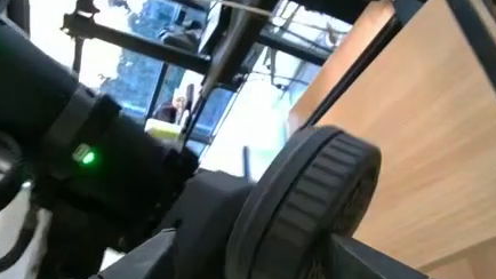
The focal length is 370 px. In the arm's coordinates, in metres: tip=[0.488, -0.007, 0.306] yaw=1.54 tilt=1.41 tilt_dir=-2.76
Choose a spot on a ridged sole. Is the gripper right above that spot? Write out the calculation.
Ridged sole: at (309, 220)
Where the gripper would land: (296, 256)
Offset right in the picture ≈ 0.010 m
Offset up in the picture ≈ 0.008 m
Picture right, in the arm's axes = (cos(yaw), sin(yaw)) = (cos(1.54), sin(1.54)) = (0.031, 1.000)
Picture up, in the arm's axes = (-sin(yaw), cos(yaw)) = (-1.000, 0.031)
Move = offset right · picture right + offset up · picture up = 0.010 · (0.031, 1.000) + 0.008 · (-1.000, 0.031) = (-0.008, 0.010) m
New position = tip + move = (0.488, -0.007) + (-0.008, 0.010) = (0.480, 0.003) m
Length of the move = √((-0.008)² + 0.010²) = 0.013 m
Lined up (within 0.02 m)? 0.013 < 0.02, so yes
